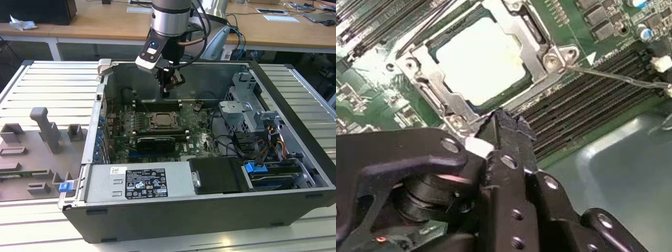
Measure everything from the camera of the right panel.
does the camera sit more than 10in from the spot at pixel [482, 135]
no
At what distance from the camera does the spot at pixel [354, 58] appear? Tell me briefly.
9.0in, roughly.
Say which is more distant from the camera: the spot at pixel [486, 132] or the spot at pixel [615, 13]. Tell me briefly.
Looks like the spot at pixel [615, 13].
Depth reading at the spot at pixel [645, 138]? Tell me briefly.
9.9in or so.
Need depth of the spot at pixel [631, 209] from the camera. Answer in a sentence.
I'd say 8.4in.
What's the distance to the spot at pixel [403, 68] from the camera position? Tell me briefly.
Roughly 9.1in.
